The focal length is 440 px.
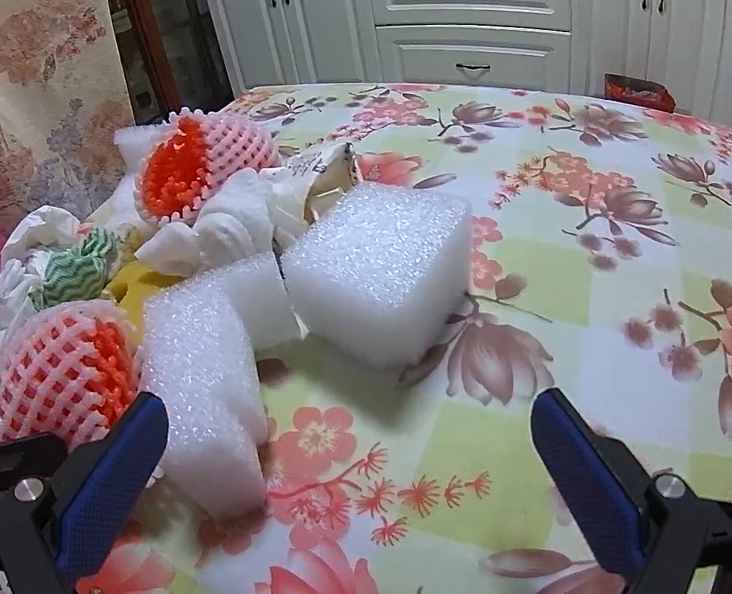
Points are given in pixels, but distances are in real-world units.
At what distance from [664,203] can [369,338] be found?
234mm

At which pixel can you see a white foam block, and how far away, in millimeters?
(209,396), 141 millimeters

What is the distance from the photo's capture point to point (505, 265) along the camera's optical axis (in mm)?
233

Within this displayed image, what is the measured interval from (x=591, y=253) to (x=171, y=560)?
0.260 m

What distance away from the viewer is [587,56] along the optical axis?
1.252 meters

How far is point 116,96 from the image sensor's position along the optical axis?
58.2 cm

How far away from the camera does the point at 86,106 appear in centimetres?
53.6

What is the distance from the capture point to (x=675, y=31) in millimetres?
1026

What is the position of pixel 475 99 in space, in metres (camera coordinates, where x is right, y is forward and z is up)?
(0.110, 0.394, 0.193)

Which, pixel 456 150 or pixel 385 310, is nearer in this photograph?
pixel 385 310

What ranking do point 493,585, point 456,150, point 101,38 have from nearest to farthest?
1. point 493,585
2. point 456,150
3. point 101,38

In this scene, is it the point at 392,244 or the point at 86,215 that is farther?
the point at 86,215

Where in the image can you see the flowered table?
[602, 303]

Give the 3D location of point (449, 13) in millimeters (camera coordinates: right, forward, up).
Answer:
(311, 1330, 1012)

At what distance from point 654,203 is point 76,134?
723 millimetres

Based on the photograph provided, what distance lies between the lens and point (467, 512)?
0.147 metres

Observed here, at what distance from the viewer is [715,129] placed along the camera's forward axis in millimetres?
320

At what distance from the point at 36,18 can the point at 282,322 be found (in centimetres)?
61.7

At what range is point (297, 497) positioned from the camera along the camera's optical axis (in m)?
0.161
